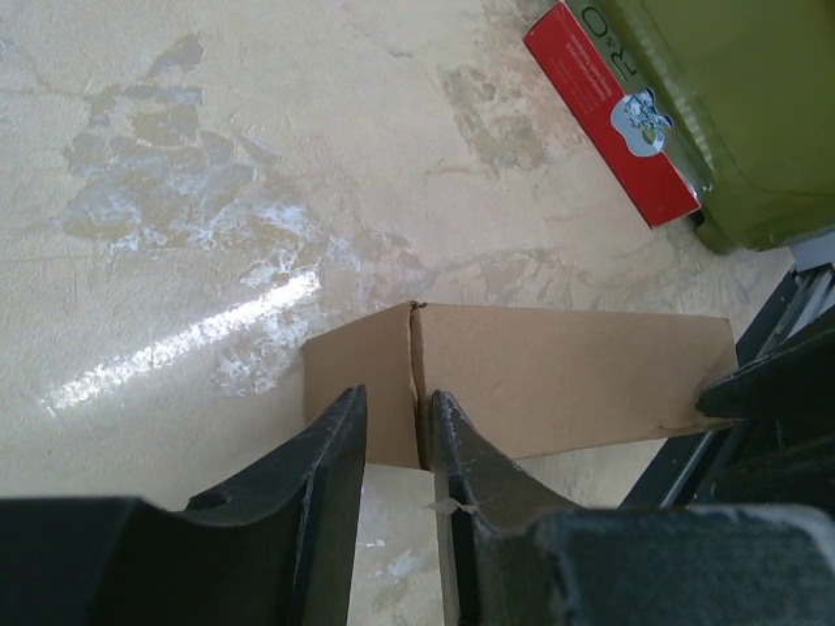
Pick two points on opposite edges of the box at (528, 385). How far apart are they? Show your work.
True size ≈ 17.4 cm
Endpoints: (305, 385), (702, 385)
Size in pixels = 702 - 305 = 397 px
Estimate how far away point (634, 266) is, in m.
0.392
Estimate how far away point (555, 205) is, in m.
0.358
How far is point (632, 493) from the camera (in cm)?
32.5
